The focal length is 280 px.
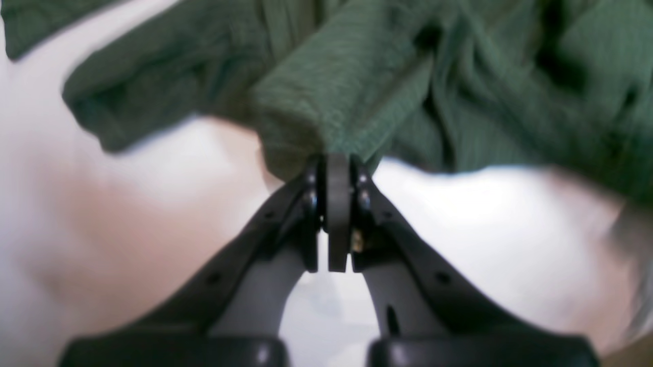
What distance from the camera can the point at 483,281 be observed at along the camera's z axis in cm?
20.7

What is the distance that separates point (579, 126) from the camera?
19.1 cm

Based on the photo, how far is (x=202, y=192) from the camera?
0.193 metres

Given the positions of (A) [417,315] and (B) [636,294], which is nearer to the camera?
(A) [417,315]

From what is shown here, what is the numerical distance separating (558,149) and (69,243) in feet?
1.199

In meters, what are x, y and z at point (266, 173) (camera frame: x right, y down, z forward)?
(-0.046, -0.009, 0.192)

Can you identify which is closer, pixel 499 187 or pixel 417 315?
pixel 417 315

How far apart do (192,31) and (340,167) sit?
0.568 feet

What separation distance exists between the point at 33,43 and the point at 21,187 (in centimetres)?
11.0

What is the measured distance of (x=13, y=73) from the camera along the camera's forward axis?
0.200 m

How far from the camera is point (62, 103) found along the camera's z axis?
0.648 ft

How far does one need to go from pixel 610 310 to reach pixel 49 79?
1.467 ft

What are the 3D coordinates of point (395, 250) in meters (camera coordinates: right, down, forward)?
(0.016, 0.017, 0.072)

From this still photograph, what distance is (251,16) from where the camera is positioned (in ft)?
0.675

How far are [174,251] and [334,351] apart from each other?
0.133m

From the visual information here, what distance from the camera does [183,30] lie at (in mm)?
195

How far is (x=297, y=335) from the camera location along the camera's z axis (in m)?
0.195

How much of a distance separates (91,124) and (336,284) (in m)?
0.209

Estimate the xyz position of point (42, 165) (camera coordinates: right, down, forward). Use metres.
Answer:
(-0.212, -0.015, 0.199)

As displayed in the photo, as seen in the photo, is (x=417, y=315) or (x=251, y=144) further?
(x=251, y=144)

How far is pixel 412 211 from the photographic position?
0.212m
